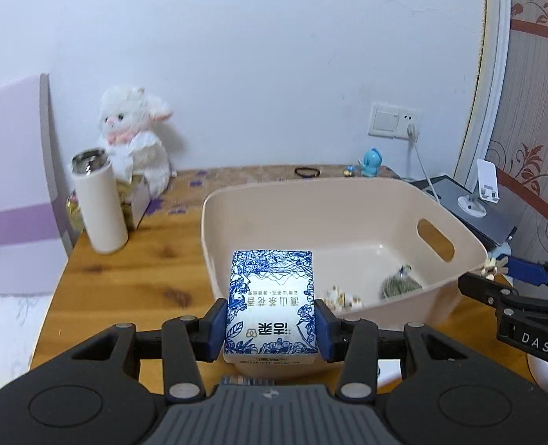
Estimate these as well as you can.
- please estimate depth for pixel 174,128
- ~60.3 cm
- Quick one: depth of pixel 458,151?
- ~82.0 cm
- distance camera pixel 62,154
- ~55.0 cm
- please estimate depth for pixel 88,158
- ~33.2 cm
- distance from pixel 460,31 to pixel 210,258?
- ~89.9 cm
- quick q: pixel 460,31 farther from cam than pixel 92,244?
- Yes
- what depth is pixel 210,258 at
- ~25.9 cm
